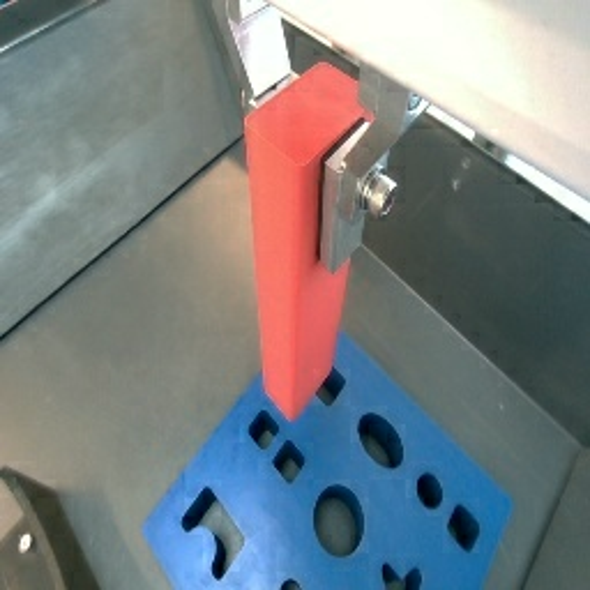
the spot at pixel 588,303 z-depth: 322 mm
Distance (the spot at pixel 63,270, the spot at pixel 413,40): 512 mm
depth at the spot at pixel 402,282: 460 mm
